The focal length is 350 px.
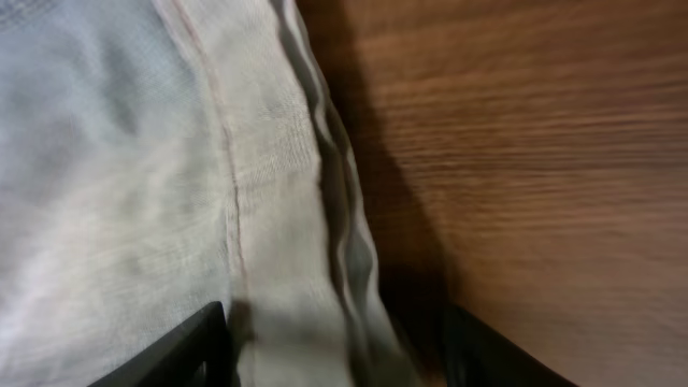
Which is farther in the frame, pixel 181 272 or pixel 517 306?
pixel 181 272

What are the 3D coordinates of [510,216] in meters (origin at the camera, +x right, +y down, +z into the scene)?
(0.045, 0.007, 0.093)

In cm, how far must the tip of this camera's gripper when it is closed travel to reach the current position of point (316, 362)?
1.4

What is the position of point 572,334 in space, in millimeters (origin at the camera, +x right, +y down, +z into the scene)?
(61, 37, 91)

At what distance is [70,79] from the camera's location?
133mm

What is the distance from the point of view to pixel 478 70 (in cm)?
9.3

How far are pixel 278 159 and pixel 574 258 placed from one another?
0.08 meters

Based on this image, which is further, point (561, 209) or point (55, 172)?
point (55, 172)

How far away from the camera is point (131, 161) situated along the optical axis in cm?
12.8

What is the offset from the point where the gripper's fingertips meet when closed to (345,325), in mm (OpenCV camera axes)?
(2, 2, 1)

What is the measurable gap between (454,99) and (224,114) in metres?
0.07

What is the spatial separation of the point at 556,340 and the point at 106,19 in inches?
6.99

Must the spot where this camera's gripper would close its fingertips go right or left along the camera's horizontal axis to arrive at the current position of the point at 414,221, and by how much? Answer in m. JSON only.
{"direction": "right", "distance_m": 0.022}

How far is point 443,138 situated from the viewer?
0.318 feet

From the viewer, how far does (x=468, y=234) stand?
0.10 m

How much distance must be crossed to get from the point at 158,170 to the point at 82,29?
0.06 metres

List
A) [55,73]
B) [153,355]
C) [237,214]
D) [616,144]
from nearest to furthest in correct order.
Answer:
[153,355], [616,144], [237,214], [55,73]

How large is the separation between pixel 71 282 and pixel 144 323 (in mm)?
41

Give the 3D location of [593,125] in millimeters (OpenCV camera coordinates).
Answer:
(63, -17, 86)

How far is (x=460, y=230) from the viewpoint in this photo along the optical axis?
97 mm

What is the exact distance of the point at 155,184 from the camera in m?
0.12

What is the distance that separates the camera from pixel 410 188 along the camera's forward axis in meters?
0.10

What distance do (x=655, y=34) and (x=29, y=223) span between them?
0.735 feet

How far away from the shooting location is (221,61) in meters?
0.11

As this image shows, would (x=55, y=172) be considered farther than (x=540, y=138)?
Yes

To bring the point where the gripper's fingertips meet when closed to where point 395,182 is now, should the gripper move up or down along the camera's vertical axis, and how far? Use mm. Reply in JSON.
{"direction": "up", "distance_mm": 38}

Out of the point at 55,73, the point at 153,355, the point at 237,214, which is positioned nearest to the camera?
the point at 153,355
